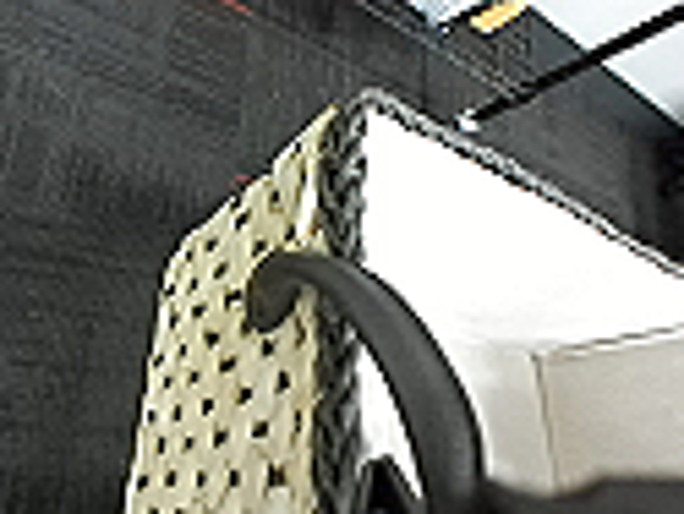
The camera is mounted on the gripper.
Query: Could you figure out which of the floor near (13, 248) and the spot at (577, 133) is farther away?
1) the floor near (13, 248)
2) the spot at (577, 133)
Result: 2
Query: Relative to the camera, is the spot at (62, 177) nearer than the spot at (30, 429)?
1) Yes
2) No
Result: 2
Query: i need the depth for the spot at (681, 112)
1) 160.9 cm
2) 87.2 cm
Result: 1
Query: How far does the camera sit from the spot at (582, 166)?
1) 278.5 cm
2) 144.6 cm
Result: 2
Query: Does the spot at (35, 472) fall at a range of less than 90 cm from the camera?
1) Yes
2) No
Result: 1
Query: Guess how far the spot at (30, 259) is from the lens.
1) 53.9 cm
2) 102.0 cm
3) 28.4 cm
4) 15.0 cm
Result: 1
